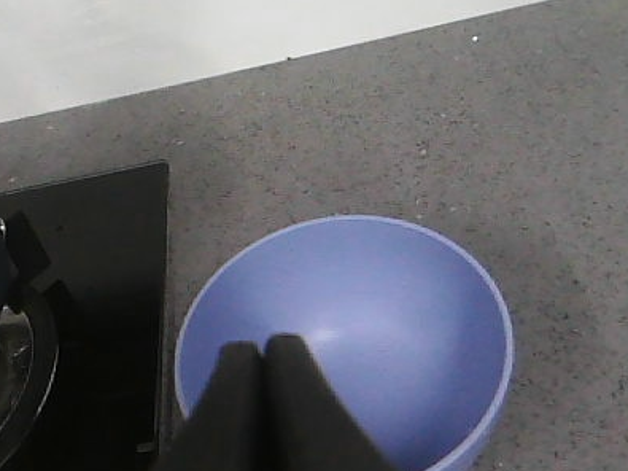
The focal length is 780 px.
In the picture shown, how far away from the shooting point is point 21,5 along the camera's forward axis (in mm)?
571

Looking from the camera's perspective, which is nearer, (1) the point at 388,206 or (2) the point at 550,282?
(2) the point at 550,282

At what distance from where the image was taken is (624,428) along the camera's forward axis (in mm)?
378

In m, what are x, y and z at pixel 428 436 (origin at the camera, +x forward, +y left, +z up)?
(0.373, -0.053, -0.093)

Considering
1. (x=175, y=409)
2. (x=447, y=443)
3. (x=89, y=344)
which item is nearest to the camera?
(x=447, y=443)

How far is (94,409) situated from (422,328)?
18.3cm

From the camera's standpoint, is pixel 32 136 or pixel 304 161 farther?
pixel 32 136

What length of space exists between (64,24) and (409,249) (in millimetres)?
353

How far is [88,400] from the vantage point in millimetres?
432

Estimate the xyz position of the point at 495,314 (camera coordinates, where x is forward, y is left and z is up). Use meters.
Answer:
(0.347, -0.078, -0.034)

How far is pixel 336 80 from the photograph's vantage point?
601 mm

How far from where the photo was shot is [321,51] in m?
0.64

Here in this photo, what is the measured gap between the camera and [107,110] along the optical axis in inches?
24.75

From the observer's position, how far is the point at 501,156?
20.28 inches

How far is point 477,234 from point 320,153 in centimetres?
13.2

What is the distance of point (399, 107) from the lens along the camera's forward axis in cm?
56.6

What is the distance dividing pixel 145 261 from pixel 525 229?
0.24 m

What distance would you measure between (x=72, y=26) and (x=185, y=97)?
0.10 meters

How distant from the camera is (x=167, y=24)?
602mm

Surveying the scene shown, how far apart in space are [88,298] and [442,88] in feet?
0.96

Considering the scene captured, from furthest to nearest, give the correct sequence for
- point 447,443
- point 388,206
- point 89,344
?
point 388,206 > point 89,344 > point 447,443

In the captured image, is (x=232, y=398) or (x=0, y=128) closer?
(x=232, y=398)

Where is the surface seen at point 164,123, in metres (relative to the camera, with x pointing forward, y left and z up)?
(0.603, 0.118, 0.088)
